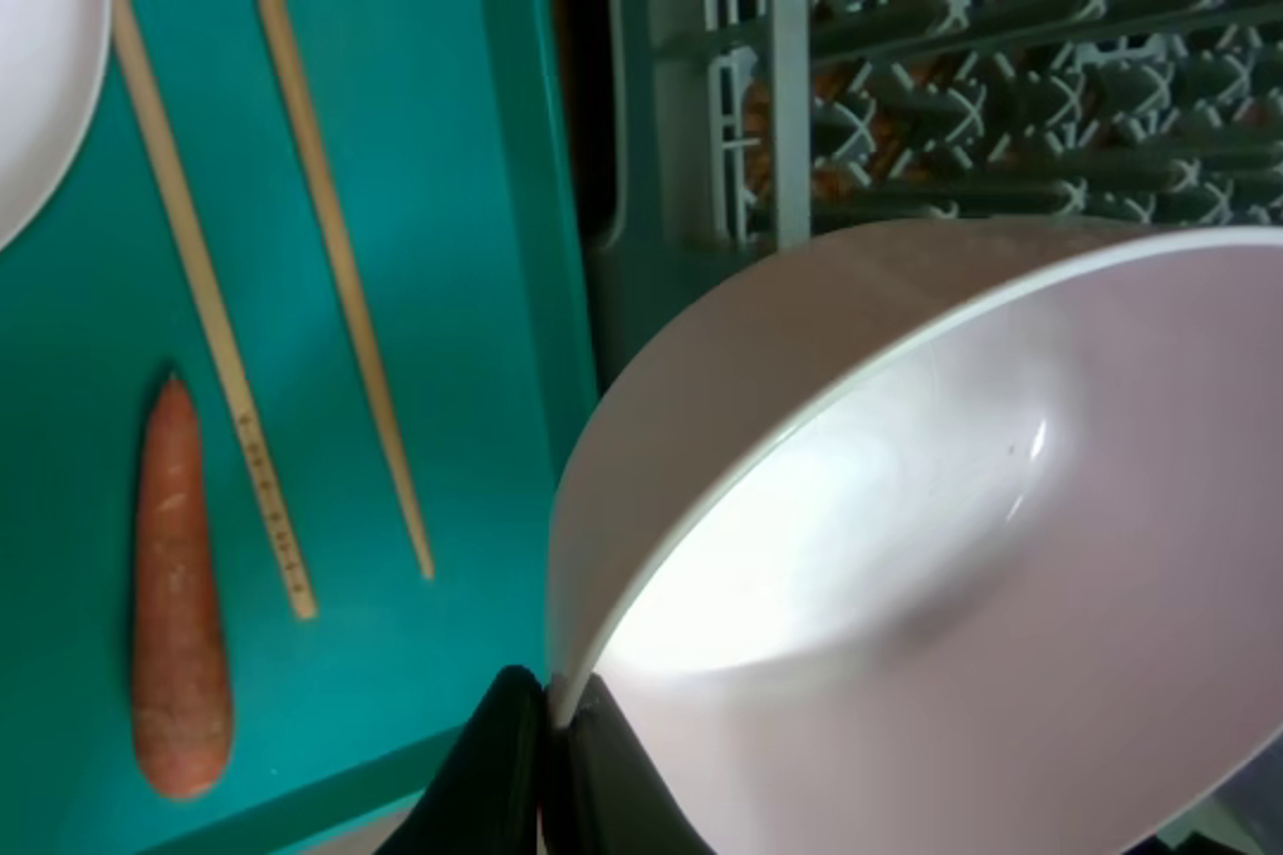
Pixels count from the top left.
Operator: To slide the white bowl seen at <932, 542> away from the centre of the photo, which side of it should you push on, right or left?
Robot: left
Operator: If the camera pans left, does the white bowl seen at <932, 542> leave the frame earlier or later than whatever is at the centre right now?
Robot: earlier
